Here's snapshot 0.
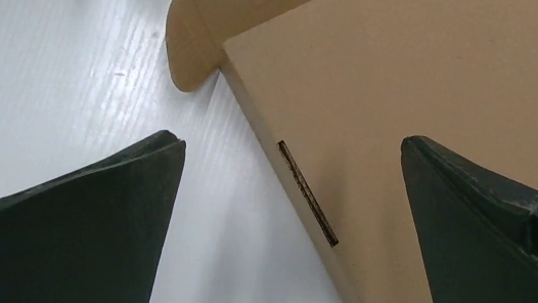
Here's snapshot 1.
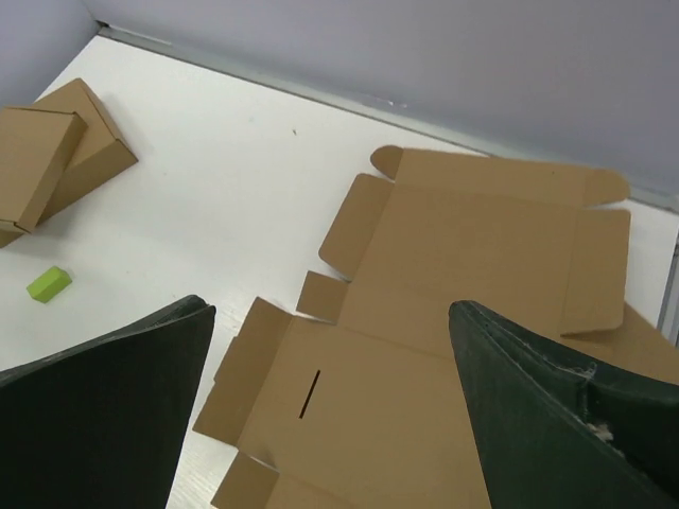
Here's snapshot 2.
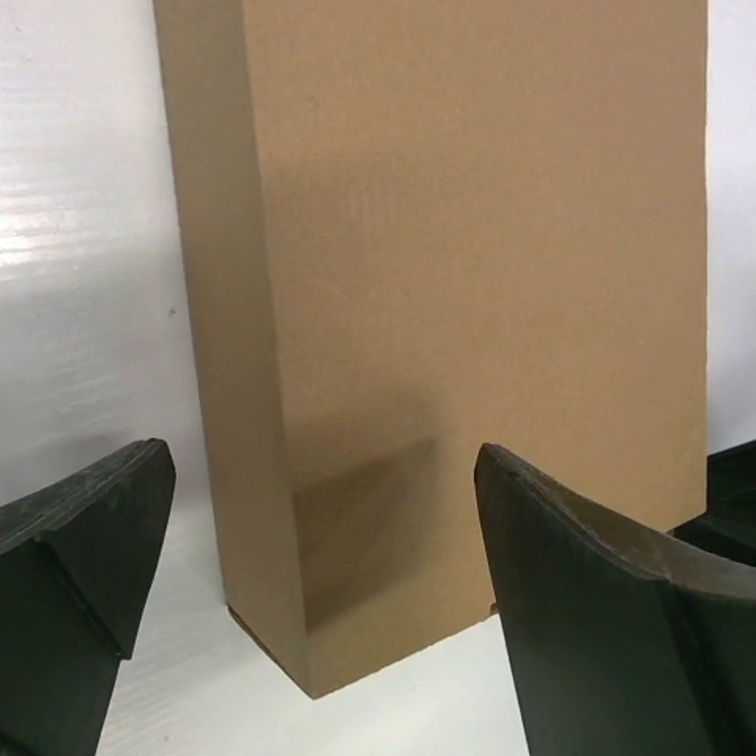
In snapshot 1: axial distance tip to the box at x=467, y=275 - 244 mm
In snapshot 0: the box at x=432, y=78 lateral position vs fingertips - right by 80 mm
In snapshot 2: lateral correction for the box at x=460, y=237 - right by 37 mm
